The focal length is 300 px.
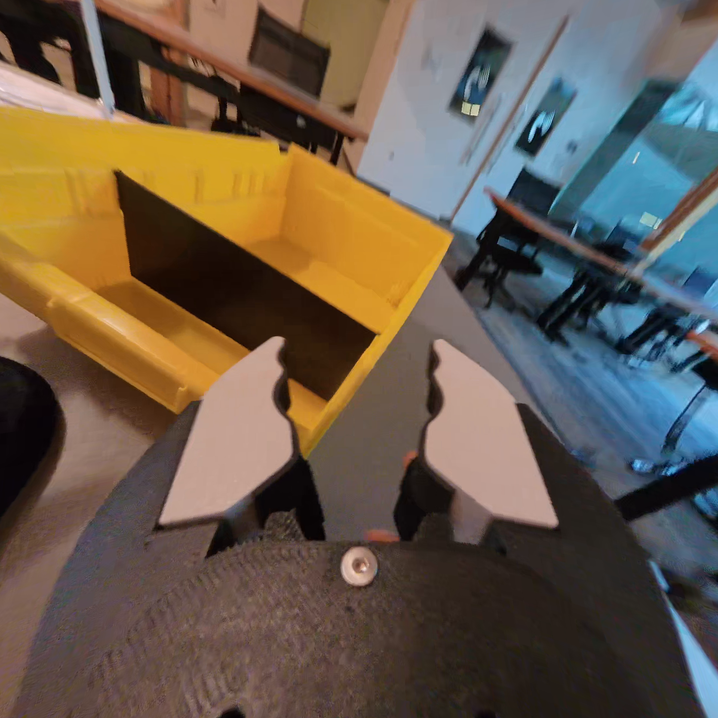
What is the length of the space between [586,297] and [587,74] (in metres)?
3.237

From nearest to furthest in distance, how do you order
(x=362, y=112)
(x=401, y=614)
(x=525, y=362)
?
1. (x=401, y=614)
2. (x=525, y=362)
3. (x=362, y=112)

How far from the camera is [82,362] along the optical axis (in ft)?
0.576

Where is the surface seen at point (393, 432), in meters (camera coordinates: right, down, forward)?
(0.027, 0.057, 0.235)

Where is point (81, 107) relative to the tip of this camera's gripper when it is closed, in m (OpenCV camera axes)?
(-0.391, -0.346, 0.280)

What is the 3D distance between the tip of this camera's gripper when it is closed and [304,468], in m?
0.089

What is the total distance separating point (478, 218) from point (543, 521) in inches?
218.12

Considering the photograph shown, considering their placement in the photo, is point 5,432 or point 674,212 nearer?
point 5,432

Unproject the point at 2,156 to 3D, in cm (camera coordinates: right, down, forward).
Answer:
(-16.9, -9.6, 14.3)

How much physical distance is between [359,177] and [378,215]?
4656 millimetres

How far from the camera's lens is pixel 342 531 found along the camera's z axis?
6.57 inches

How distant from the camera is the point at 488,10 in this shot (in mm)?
3296

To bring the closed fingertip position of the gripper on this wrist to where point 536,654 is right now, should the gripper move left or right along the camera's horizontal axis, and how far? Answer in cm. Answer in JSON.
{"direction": "right", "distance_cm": 2.5}

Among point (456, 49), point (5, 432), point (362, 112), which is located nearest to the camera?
point (5, 432)

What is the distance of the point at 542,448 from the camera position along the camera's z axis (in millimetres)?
76

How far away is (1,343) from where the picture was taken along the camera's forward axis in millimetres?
165

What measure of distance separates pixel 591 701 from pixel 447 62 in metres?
5.082

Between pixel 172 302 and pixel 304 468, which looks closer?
pixel 304 468

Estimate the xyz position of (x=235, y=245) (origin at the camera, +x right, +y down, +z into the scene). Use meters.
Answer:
(-0.075, -0.069, 0.183)

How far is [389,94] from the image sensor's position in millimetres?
3674

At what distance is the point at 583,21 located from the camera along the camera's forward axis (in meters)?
3.408

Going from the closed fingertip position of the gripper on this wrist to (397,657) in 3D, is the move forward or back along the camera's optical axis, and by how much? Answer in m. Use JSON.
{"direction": "back", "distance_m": 0.104}

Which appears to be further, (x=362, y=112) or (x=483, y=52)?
(x=362, y=112)

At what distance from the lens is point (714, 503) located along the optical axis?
1.732 meters

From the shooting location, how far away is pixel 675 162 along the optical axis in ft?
13.024

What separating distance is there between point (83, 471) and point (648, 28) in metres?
6.238

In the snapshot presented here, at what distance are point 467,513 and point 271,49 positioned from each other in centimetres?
258.5
